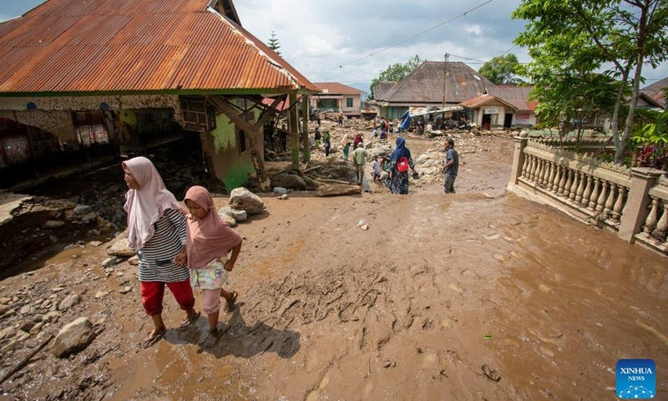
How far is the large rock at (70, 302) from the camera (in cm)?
368.3
